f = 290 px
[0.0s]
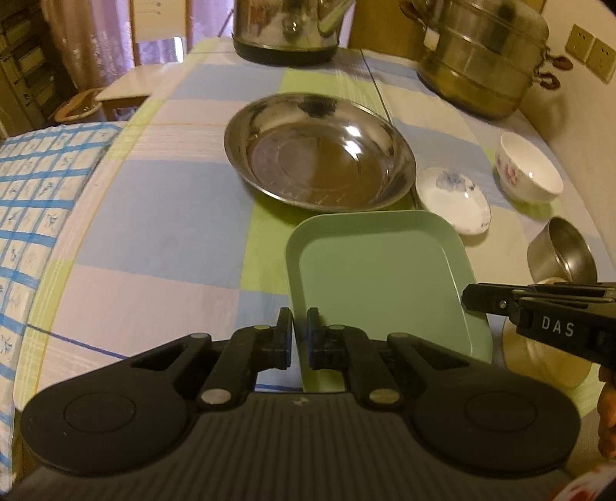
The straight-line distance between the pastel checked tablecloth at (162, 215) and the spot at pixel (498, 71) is 59 cm.
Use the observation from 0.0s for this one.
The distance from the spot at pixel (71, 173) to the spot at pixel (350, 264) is 88 cm.
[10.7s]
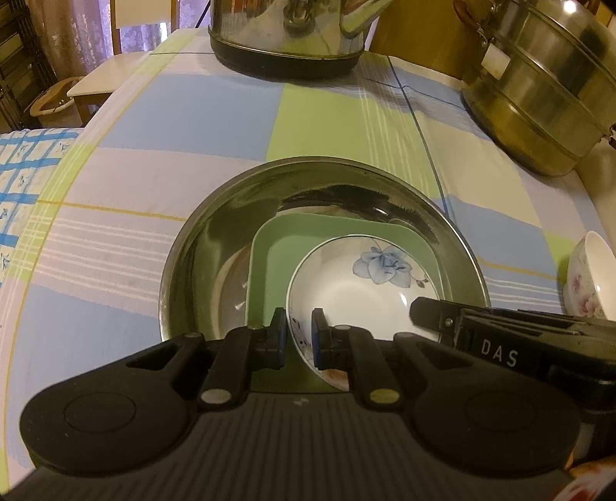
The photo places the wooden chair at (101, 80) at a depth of 86 cm.
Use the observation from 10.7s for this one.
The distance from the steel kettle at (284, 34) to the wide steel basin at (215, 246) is 26 cm.
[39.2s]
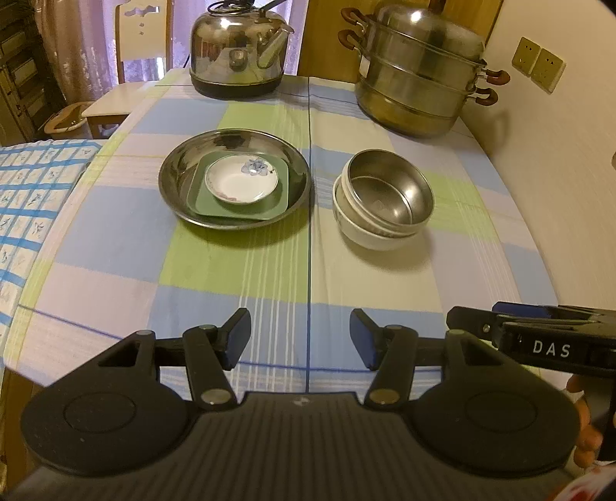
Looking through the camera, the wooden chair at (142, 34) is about 108 cm away.
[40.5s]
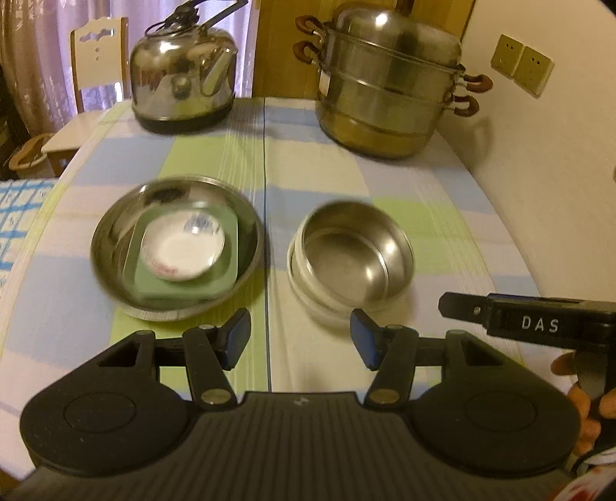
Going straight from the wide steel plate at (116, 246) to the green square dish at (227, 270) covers 15 cm.
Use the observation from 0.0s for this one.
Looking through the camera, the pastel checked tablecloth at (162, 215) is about 26 cm away.
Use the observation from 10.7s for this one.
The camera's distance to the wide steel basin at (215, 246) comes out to 17 cm.
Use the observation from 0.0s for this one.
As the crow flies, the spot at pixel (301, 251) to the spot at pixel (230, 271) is 7 cm.
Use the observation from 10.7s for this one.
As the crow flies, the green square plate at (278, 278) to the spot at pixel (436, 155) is 24 cm.
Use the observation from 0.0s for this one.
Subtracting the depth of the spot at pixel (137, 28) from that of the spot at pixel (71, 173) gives -39 cm.
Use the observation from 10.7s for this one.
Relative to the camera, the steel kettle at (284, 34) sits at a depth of 27 cm.
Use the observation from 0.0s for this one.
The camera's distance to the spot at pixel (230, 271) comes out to 24 cm.
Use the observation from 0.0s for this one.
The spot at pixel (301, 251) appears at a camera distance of 20 cm.
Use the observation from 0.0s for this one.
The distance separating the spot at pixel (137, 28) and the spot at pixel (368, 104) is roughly 150 cm.
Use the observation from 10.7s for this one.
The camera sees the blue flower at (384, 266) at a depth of 19 cm.
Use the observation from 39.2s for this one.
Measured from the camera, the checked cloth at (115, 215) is 35 cm away.
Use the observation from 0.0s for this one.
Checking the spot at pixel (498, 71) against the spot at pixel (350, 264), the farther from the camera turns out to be the spot at pixel (498, 71).
